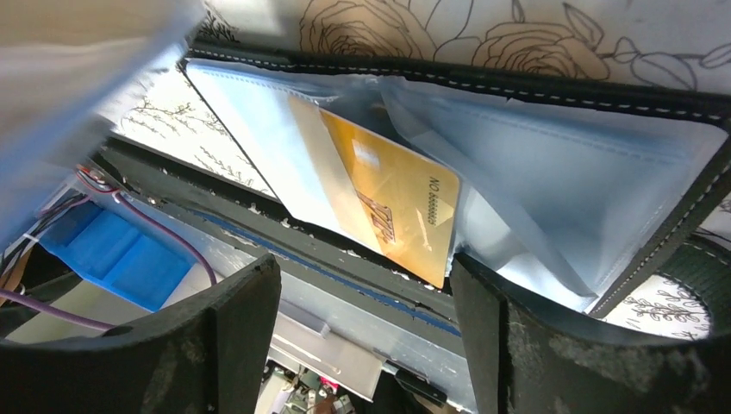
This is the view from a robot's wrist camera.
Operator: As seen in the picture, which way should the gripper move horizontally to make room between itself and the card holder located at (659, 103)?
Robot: Left.
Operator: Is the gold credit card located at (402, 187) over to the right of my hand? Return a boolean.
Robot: True
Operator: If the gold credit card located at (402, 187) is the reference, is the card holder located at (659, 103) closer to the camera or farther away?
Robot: Closer.
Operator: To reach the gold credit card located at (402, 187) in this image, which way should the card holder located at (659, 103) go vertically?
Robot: Down.
